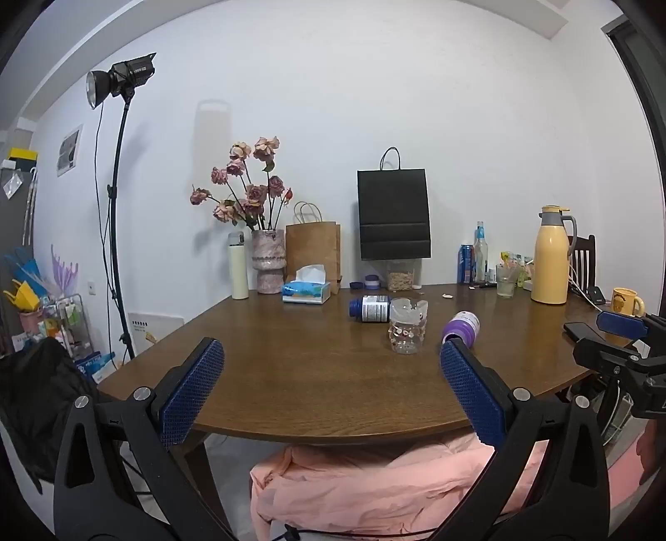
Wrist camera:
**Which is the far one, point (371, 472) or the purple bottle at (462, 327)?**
The purple bottle at (462, 327)

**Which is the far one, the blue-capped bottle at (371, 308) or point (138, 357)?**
The blue-capped bottle at (371, 308)

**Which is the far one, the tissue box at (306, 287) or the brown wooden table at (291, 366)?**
The tissue box

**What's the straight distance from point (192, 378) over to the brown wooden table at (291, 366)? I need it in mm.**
Around 356 mm

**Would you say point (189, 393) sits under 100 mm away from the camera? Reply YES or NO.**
YES

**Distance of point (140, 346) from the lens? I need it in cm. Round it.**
Around 113 cm

